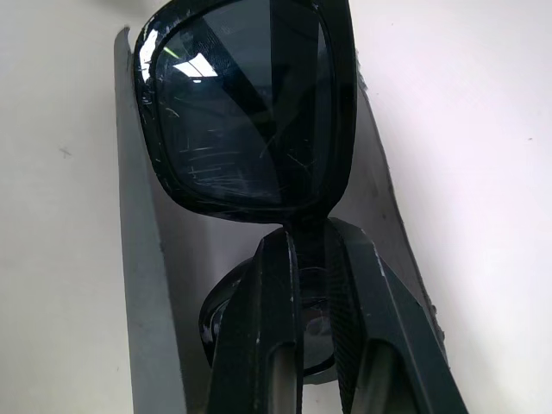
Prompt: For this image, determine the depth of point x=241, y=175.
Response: Around 9.2 cm.

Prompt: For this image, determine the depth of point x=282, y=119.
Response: Around 8.9 cm.

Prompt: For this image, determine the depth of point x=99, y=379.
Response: Around 12.5 cm.

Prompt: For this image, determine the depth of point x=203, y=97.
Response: Around 8.8 cm.

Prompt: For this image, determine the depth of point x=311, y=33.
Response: Around 8.4 cm.

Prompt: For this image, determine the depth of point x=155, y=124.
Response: Around 8.8 cm.

